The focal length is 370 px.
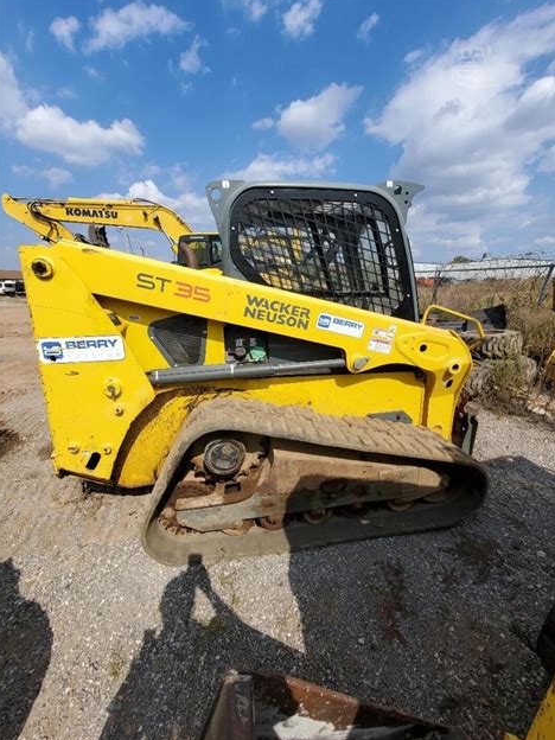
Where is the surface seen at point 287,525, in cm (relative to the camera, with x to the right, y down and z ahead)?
(8, 116, 273)

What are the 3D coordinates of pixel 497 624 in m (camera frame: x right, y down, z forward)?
(1.27, 1.46, 2.11)

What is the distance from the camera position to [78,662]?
6.41 ft

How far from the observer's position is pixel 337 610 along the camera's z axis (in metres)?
2.20

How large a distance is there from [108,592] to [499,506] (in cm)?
308

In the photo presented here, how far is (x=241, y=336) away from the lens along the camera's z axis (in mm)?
2785

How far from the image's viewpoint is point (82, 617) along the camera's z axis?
7.21ft

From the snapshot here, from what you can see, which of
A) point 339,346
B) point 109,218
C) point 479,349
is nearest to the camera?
point 339,346

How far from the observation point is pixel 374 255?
2896 millimetres

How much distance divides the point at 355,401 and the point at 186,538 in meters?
1.63

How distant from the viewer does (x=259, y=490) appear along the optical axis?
257 centimetres

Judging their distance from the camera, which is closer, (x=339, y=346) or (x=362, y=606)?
(x=362, y=606)

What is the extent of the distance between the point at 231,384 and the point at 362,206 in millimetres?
1691

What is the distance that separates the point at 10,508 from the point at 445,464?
145 inches

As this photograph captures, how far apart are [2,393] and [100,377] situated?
535 cm

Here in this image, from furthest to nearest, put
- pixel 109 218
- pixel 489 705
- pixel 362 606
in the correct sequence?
pixel 109 218
pixel 362 606
pixel 489 705

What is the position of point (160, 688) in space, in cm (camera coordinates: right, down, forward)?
(-58, 157, 181)

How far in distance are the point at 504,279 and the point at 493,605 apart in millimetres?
11035

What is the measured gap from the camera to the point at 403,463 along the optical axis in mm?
2666

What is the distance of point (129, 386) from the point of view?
2.51 metres

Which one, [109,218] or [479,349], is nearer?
[479,349]

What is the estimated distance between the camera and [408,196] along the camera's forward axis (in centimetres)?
286

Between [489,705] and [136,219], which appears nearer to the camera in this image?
[489,705]
